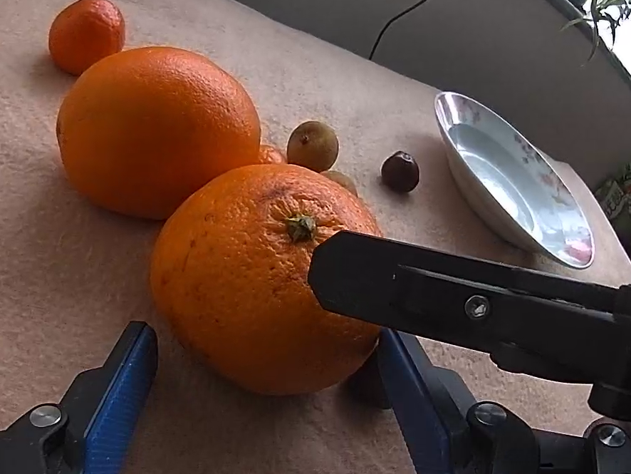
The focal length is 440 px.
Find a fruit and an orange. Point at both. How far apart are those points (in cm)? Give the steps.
Fruit: at (232, 254), depth ≈ 10.7 cm
Orange: at (85, 32), depth ≈ 18.4 cm
Difference in the image plane ≈ 12.5 cm
Depth difference = 18.4 - 10.7 = 7.7 cm
Straight-line distance = √(difference in the image plane² + depth difference²) = √(12.5² + 7.7²) = 14.7 cm
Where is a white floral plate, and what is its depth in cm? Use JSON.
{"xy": [501, 174], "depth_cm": 34.6}
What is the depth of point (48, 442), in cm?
6.7
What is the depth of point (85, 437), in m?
0.07
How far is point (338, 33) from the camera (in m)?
0.51
